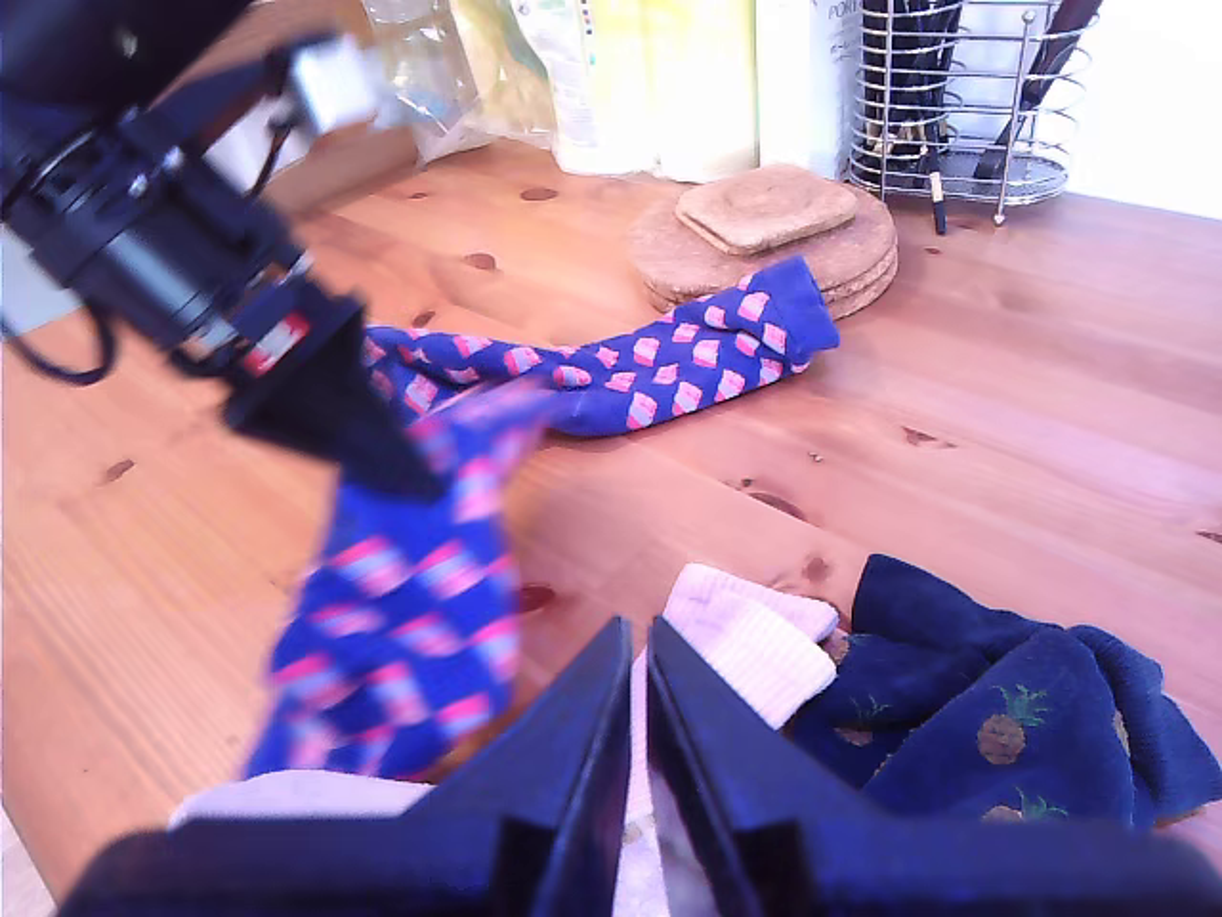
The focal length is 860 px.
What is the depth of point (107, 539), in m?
0.47
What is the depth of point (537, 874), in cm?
6.7
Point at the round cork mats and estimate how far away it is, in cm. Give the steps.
Position in the image: (690, 260)
Endpoints: (633, 262), (895, 248)
Size in pixels = sqrt((895 - 633)^2 + (262 - 248)^2) = 262 px
True size ≈ 17.3 cm
Depth = focal length * true size / size in pixels = 860 * 17.3 / 262 = 56.8 cm
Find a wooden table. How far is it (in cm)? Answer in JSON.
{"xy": [995, 383], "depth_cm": 48.7}
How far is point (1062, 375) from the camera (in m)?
0.49
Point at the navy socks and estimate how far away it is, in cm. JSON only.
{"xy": [1011, 709], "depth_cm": 27.7}
